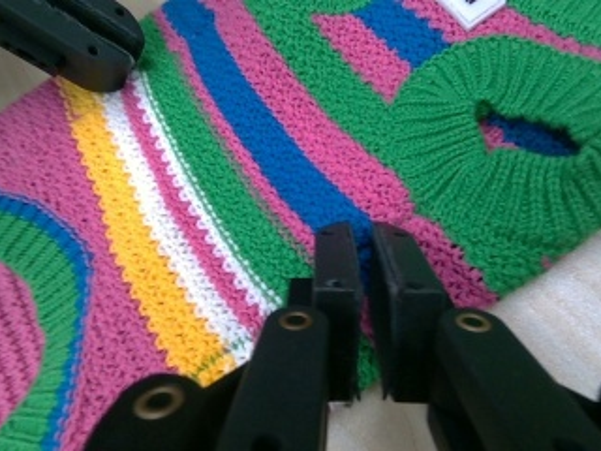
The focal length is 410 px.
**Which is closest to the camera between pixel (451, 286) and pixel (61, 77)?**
Pixel (451, 286), by the look of it.

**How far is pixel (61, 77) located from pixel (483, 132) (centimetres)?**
Looks like 15.8 cm.

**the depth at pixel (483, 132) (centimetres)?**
Roughly 9.4 cm from the viewpoint.

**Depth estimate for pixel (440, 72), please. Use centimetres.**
Close to 10.2 cm.

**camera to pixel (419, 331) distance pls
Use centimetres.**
Approximately 7.0 cm.

